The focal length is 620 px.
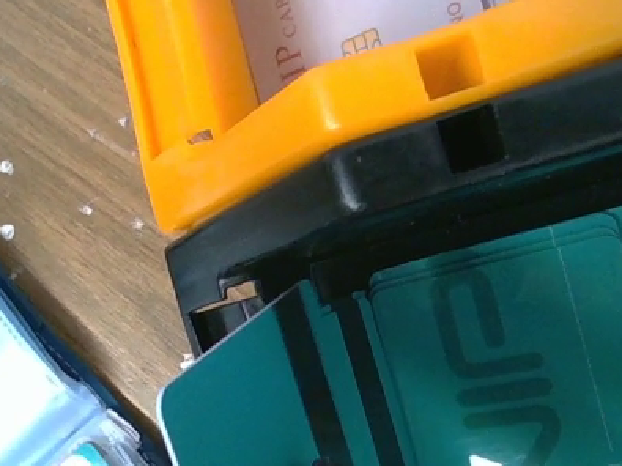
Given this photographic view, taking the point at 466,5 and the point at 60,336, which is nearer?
the point at 466,5

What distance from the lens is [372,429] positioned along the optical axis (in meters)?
0.14

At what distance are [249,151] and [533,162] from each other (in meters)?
0.04

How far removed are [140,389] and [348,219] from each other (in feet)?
0.34

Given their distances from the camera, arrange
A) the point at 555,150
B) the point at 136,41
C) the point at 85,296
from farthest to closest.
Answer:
the point at 85,296 → the point at 136,41 → the point at 555,150

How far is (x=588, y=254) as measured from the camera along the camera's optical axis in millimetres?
135

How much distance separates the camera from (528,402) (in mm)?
137

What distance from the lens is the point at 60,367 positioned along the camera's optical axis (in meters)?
0.15

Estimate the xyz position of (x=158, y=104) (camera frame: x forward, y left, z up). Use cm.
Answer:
(11.9, 2.9, 2.4)

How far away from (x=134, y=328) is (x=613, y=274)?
0.12 m

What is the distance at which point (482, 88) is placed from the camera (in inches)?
3.11

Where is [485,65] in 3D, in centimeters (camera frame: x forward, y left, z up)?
(7.9, -2.1, 2.0)

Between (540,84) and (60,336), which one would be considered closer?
(540,84)

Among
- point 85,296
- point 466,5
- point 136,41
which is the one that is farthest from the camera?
point 85,296

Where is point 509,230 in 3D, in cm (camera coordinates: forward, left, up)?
(13.8, -4.3, 0.0)

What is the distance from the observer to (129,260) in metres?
0.16

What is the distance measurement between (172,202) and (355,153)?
4.5cm

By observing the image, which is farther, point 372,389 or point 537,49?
point 372,389

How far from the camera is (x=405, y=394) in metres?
0.14

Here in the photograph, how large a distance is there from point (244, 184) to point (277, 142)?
11 millimetres

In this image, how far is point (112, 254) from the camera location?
0.16 m

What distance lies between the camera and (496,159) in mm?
79

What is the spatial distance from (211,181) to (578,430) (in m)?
0.10
